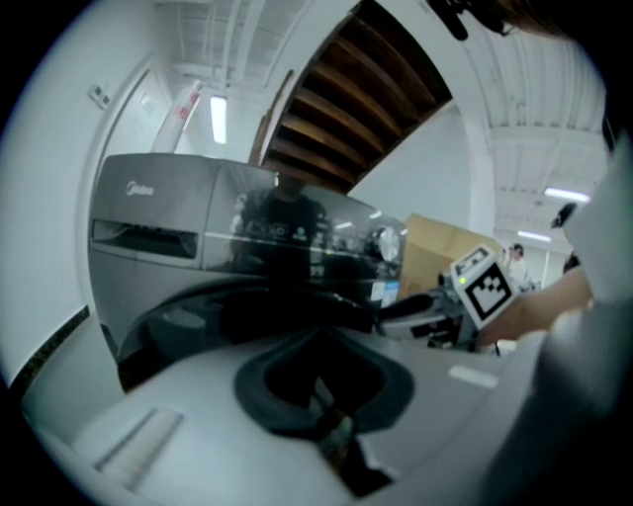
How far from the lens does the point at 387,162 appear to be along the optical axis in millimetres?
1543

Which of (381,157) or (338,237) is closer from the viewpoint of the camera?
(338,237)

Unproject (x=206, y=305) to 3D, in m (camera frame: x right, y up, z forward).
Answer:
(-0.130, -0.061, 0.144)

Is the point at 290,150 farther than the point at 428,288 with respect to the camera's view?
Yes

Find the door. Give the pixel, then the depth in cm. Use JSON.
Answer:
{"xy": [227, 296], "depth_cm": 15.2}

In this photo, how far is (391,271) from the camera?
0.296 meters

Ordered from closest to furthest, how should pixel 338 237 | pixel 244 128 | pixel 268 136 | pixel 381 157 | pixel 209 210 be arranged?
pixel 209 210 → pixel 338 237 → pixel 268 136 → pixel 381 157 → pixel 244 128

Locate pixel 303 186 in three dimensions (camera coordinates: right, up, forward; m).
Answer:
(-0.019, 0.088, 0.183)

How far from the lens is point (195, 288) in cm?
14.0

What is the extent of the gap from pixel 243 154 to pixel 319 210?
134.89 inches

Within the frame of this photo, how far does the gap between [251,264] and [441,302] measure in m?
0.256

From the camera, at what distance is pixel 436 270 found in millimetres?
592

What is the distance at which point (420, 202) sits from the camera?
1.259 meters

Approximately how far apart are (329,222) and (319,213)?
0.064 ft

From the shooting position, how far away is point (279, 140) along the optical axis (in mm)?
1254

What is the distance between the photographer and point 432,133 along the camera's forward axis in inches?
41.74

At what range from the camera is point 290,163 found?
5.140ft

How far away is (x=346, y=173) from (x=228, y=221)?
6.363ft
